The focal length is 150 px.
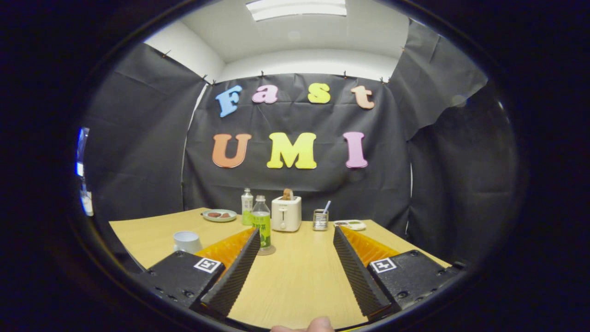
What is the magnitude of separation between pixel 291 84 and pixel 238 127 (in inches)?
25.26

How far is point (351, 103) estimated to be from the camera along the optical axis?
1036 millimetres

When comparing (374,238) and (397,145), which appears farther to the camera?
(397,145)

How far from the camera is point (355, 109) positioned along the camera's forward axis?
1019 millimetres

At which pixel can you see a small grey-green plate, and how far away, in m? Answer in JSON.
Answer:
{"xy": [219, 215], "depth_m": 0.732}

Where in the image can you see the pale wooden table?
(295, 281)

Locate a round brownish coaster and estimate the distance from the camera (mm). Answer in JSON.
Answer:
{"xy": [267, 251], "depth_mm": 416}

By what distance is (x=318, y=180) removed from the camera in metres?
0.959

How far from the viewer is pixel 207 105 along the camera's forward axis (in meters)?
1.122

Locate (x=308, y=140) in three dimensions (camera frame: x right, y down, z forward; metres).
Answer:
(0.062, -0.229, 1.023)

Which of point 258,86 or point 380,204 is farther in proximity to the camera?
point 258,86

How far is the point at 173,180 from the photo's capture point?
87.3cm

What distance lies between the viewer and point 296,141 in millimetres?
1025

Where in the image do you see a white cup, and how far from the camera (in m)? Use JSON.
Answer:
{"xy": [186, 241], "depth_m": 0.237}

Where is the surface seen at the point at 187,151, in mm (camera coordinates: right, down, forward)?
(-966, -175, 1012)

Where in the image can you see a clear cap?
(261, 198)

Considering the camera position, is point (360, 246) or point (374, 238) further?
point (374, 238)

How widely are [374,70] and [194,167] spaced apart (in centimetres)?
206.7

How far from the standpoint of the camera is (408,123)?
2.730 feet

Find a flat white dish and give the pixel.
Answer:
[350,225]

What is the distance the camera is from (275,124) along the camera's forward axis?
3.475 ft

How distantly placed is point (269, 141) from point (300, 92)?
563 millimetres

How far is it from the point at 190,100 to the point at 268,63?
974 millimetres
